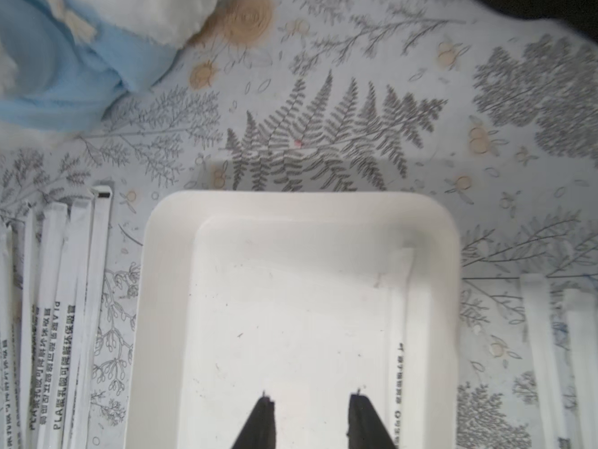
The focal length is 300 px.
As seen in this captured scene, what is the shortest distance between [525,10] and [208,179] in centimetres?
23.2

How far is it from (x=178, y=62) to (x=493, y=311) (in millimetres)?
287

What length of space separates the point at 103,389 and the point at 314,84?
0.883 feet

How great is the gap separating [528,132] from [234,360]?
0.235 metres

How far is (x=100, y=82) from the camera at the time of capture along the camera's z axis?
0.217 meters

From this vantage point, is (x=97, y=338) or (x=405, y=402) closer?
(x=405, y=402)

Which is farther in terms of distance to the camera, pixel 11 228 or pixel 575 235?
pixel 11 228

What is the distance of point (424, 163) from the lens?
0.196 metres

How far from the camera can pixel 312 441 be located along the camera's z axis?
186 millimetres

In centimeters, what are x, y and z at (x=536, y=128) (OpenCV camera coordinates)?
(14.6, -5.4, 18.1)

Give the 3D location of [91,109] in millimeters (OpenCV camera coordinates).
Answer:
(-150, -77, 230)

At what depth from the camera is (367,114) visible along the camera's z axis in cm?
21.0

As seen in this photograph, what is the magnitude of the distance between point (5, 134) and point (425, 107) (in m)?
0.284

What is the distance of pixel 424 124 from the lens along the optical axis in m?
0.199

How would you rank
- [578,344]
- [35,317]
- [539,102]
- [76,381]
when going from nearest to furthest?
[578,344] → [539,102] → [76,381] → [35,317]

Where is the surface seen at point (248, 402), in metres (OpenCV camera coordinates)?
(-0.034, 0.113, 0.201)

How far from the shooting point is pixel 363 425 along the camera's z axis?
0.076 m

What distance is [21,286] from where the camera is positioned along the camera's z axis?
272mm

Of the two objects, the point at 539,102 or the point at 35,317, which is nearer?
the point at 539,102

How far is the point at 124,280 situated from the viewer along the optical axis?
0.244 m

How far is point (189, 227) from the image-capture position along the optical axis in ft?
0.730

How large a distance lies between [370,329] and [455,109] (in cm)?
14.3

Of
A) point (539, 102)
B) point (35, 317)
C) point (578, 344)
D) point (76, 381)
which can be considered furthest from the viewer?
point (35, 317)
